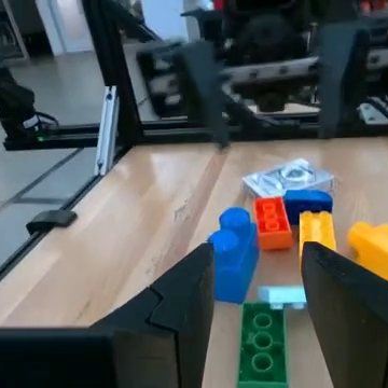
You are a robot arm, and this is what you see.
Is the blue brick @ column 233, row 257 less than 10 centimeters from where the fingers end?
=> No.
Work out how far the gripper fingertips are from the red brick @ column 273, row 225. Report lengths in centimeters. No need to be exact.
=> 24 centimeters.
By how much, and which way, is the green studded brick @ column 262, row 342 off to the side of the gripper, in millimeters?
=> 16 millimeters right.
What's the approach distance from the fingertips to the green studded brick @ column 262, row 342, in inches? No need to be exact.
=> 4 inches.
